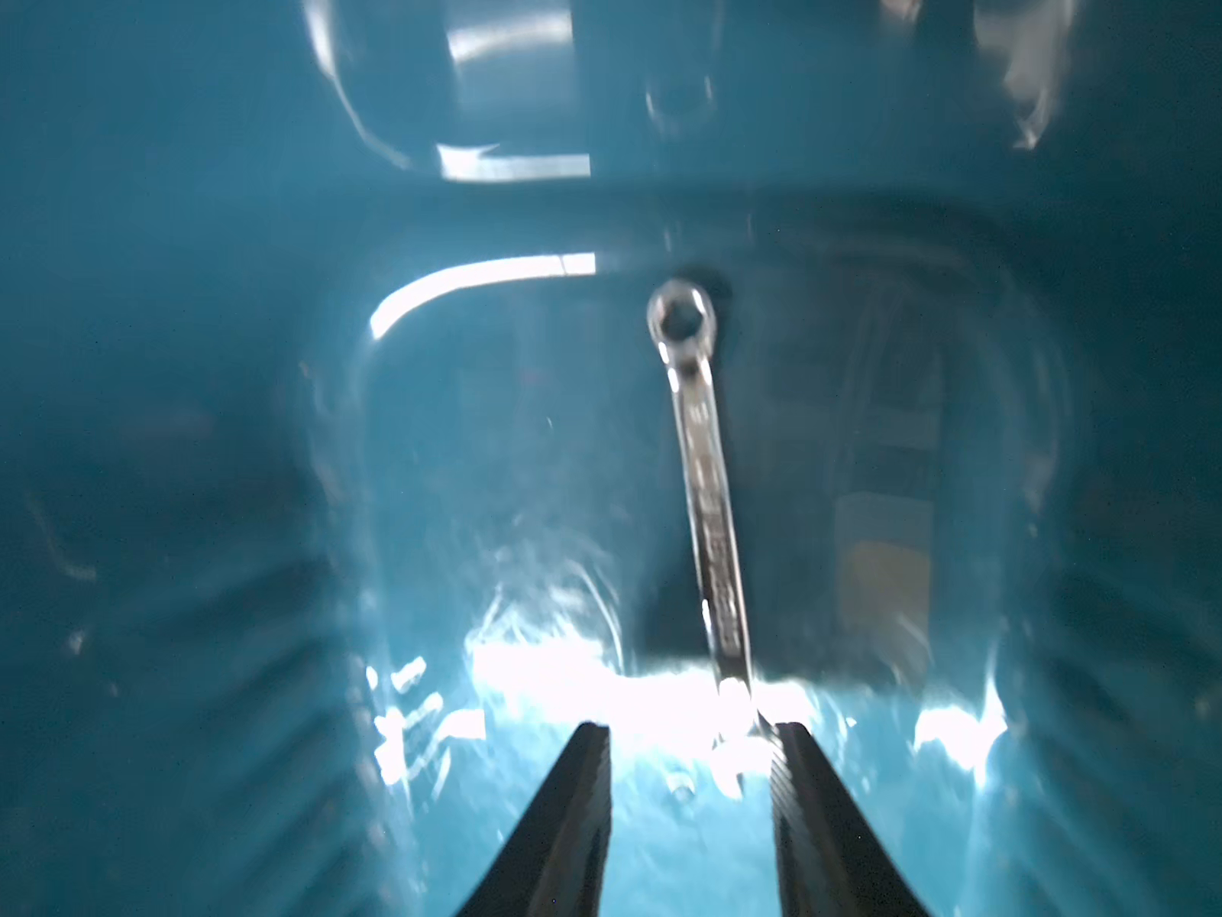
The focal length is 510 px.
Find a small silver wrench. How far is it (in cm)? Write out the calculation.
Location: (680, 300)
Edges: (674, 279), (755, 733)
Size in the image = sqrt((755 - 674)**2 + (733 - 279)**2) = 461 px
Actual size ~ 8.8 cm
Depth = focal length * actual size / size in the image = 510 * 8.8 / 461 = 9.7 cm
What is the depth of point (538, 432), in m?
0.097
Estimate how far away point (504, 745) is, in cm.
11.4
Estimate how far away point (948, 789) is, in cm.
11.2
